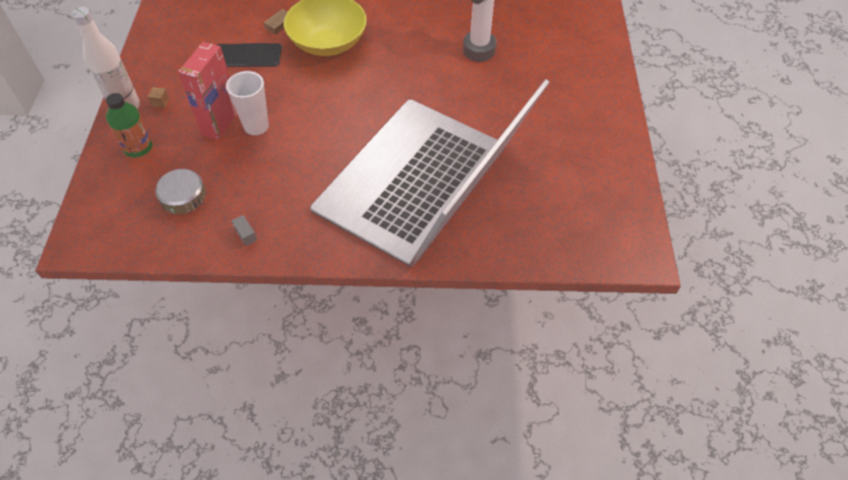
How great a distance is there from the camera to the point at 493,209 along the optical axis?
4.289ft

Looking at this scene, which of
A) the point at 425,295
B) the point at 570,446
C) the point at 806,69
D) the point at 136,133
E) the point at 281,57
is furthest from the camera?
the point at 806,69

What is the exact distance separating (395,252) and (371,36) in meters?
0.589

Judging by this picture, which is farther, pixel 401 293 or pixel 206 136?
pixel 401 293

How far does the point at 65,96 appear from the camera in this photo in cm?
231.1

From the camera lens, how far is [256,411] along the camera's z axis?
171.4cm

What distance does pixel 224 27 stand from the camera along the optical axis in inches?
62.61

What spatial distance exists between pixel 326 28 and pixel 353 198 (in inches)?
19.46

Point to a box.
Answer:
(208, 90)

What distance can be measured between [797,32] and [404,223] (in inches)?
77.77

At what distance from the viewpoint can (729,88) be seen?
234.9 cm

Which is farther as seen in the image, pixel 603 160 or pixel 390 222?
pixel 603 160

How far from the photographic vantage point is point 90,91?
232.5 cm

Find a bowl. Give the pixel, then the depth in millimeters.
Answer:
(325, 25), 1587 millimeters

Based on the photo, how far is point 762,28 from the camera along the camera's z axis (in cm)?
252.1

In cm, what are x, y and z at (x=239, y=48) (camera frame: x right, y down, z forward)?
(-40.4, -41.9, 153.9)

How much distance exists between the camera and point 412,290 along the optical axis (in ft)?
6.257

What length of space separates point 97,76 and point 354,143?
0.506m

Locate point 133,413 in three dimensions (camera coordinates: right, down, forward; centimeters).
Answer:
(-70.6, 42.2, 171.0)
